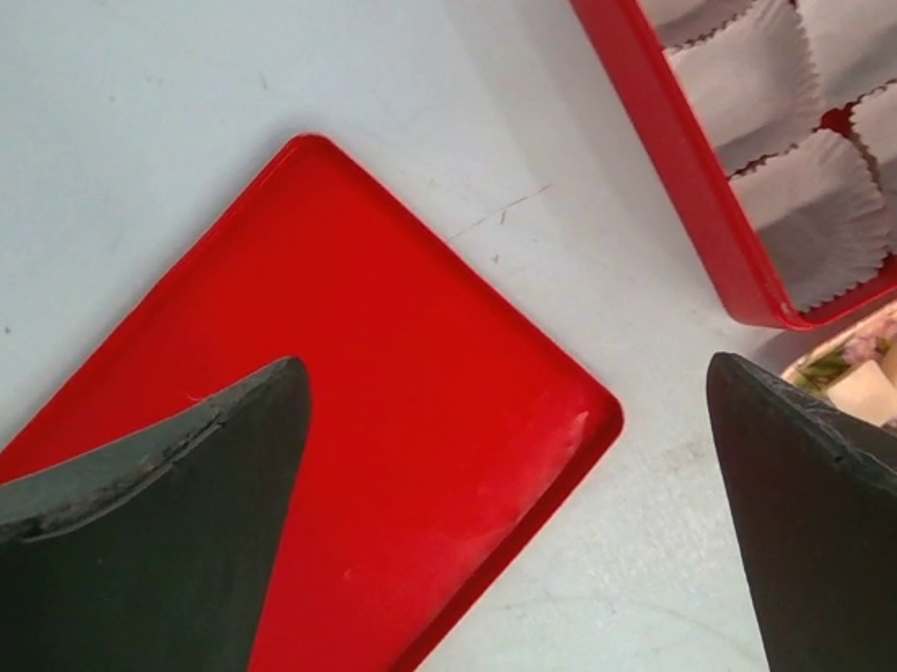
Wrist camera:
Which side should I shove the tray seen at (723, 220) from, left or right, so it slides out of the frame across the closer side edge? left
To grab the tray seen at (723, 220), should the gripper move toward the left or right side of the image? right
